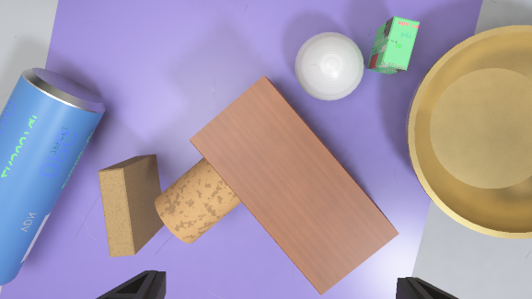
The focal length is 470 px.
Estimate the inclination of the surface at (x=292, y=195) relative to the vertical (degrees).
90
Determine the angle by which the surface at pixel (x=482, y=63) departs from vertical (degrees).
49
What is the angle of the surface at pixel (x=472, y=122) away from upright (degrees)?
90
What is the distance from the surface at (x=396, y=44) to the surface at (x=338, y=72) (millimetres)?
34
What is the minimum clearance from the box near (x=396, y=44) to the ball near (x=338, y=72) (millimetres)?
5
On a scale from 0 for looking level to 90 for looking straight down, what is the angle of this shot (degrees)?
83
